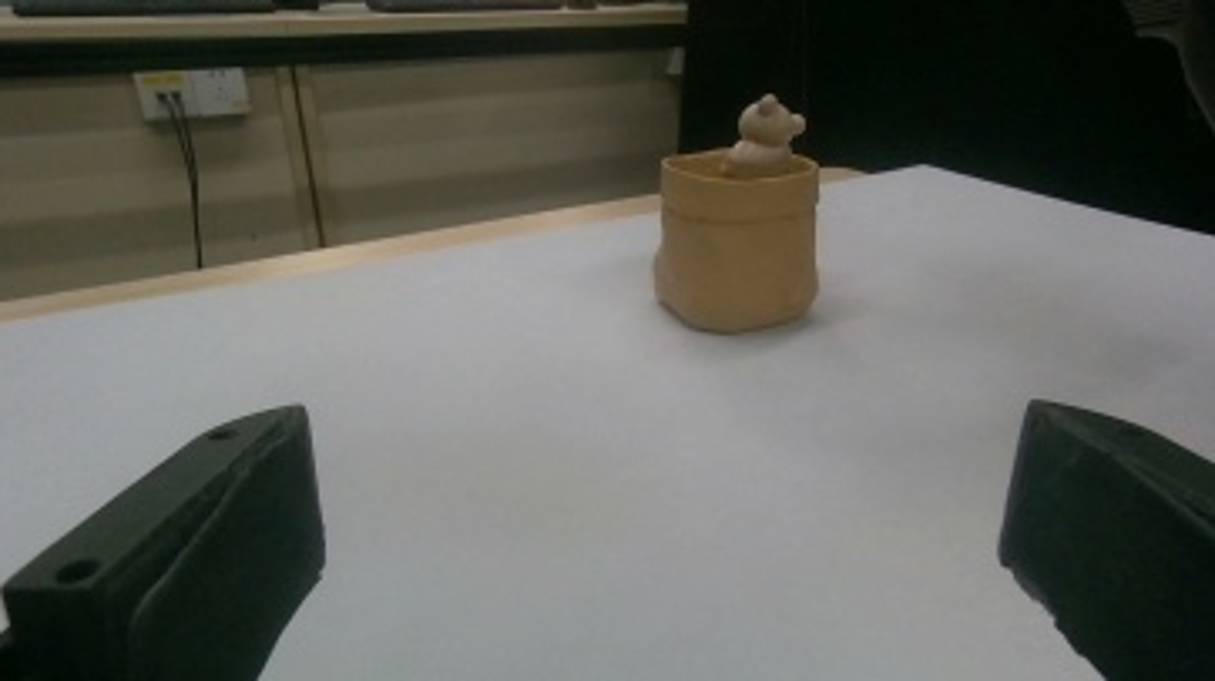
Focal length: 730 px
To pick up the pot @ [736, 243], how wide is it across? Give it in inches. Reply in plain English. The span of the pot @ [736, 243] from edge to edge is 2.9 in.
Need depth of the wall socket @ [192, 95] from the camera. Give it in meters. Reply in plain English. Along the camera's viewing axis, the wall socket @ [192, 95] is 1.254 m out.
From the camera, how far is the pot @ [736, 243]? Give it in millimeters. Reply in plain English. From the viewpoint of this photo, the pot @ [736, 243] is 343 mm away.
